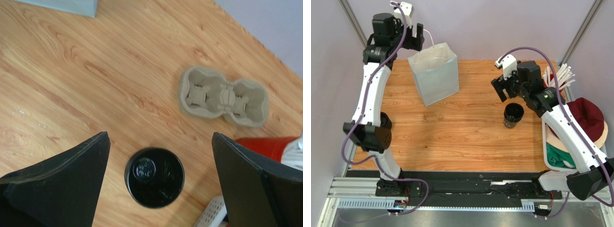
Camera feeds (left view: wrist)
Q1. What's the lateral misalignment of the cup located at (154, 177) relative to the jaws?
A1. 1.3 cm to the left

Q2. Forward gap along the approach axis between gripper tips and the cup located at (154, 177)?
A2. About 6.7 cm

